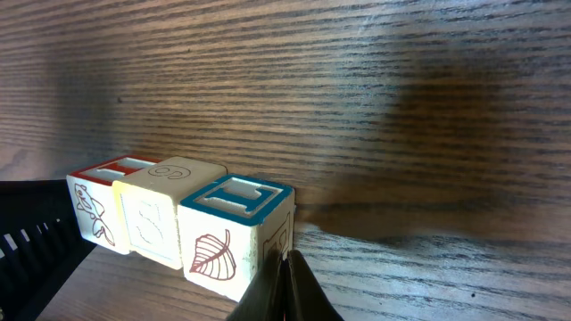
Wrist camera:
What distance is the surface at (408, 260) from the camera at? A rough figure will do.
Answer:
10 centimeters
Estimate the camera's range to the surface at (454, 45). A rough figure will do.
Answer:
7 centimeters
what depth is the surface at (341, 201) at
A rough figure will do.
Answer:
10 centimeters
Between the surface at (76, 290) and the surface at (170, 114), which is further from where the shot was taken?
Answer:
the surface at (76, 290)
